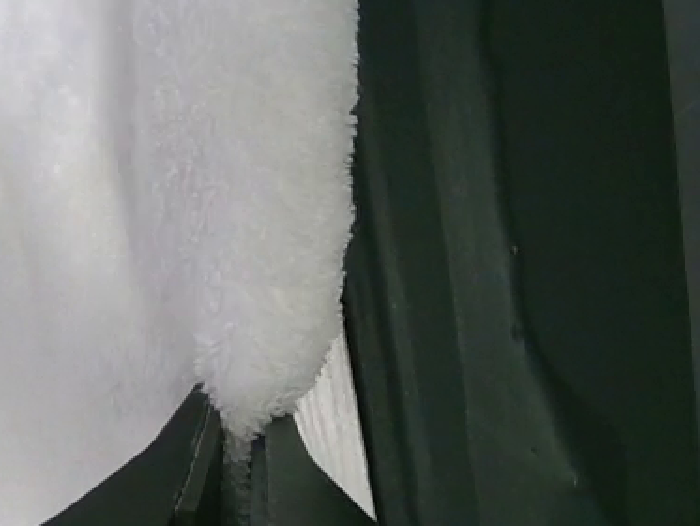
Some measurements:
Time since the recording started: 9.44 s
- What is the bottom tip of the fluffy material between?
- It is between the tips of the gripper's fingers.
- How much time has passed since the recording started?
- 9.44 seconds have passed since the recording started.
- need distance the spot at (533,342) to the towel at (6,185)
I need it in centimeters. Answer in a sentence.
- That's roughly 18.5 centimetres.
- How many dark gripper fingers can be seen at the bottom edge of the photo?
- Two dark gripper fingers can be seen.
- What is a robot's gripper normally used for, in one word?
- Grasping
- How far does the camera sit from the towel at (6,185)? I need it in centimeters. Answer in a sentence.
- The camera is 20.7 centimetres from the towel at (6,185).
